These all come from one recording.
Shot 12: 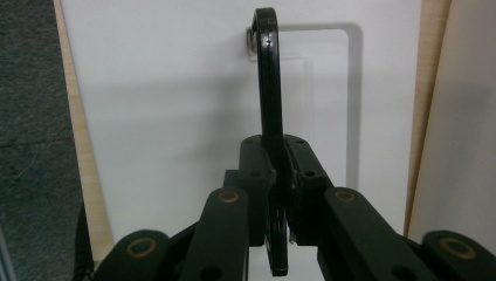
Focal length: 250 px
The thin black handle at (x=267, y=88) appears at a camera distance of 8.8 cm.
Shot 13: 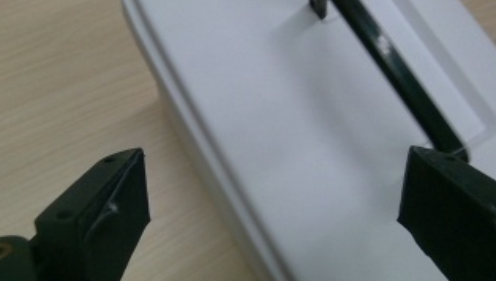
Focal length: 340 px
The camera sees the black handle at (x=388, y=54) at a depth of 14.9 cm.
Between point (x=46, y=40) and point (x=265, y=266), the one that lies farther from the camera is point (x=46, y=40).
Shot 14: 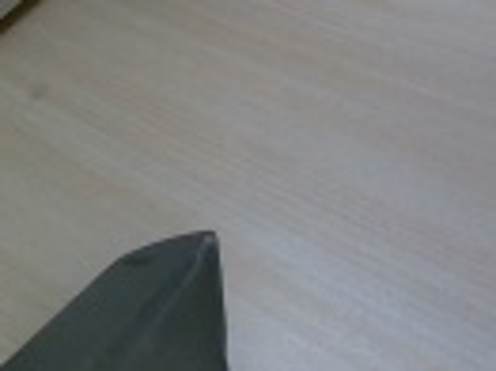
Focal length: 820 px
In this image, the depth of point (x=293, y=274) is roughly 19.8 cm.
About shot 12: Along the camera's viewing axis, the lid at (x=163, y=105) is 14.0 cm out.
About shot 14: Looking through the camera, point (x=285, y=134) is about 22.3 cm away.
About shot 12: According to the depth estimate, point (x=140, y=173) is 14.8 cm from the camera.
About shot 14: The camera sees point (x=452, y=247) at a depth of 18.8 cm.
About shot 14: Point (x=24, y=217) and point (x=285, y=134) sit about 7.1 cm from each other.
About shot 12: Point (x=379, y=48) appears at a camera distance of 14.2 cm.
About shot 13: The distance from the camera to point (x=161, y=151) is 28.0 cm.
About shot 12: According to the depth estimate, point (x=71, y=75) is 14.2 cm from the camera.
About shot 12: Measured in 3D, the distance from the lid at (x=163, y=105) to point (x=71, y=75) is 5.5 cm.
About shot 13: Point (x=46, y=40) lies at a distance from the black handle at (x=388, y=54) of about 27.6 cm.
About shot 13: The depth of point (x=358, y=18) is 15.4 cm.
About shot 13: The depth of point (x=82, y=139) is 27.0 cm.
